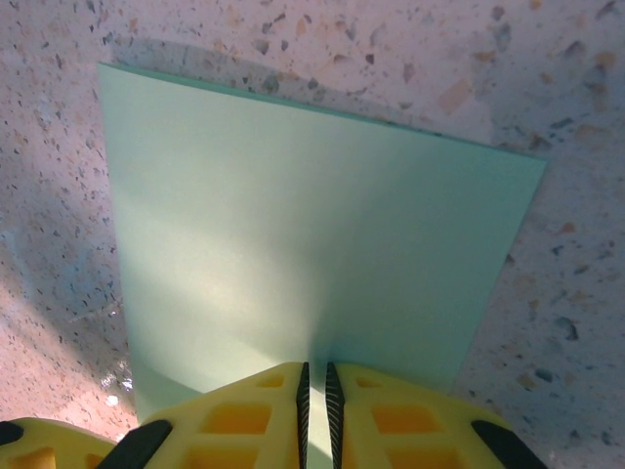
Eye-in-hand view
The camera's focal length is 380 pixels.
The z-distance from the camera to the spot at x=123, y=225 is 11.2 centimetres.
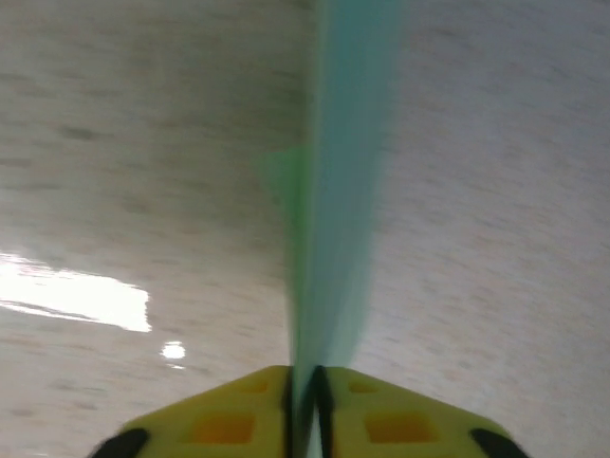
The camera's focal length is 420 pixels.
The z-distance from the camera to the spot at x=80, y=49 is 9.9 centimetres.
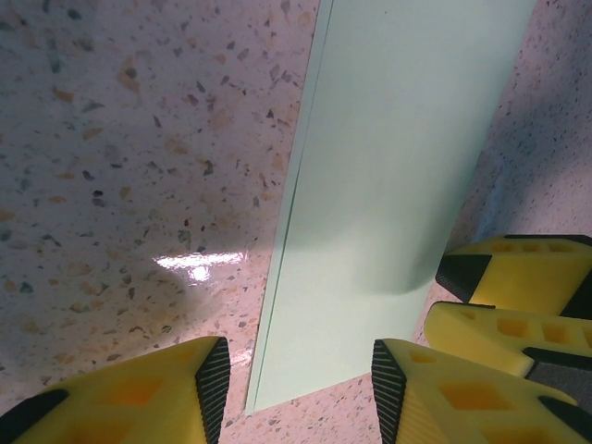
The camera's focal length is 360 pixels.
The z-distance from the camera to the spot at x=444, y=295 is 19.4 centimetres.
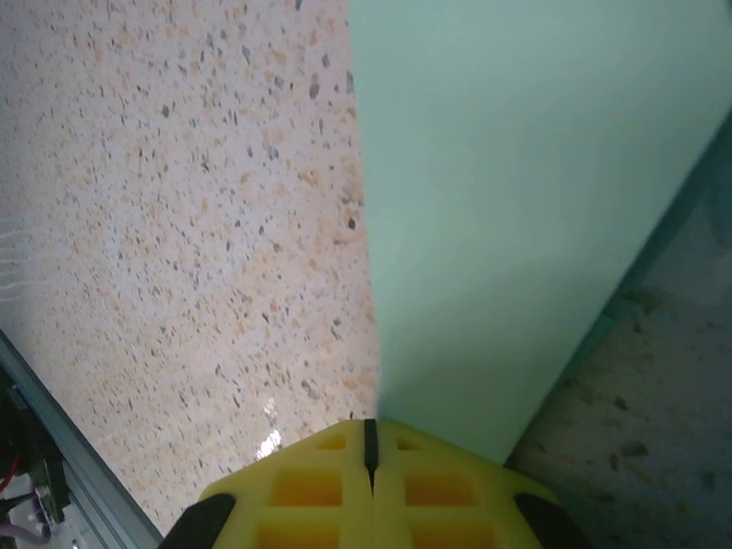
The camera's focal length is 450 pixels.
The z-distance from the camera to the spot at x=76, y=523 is 33.6 centimetres.
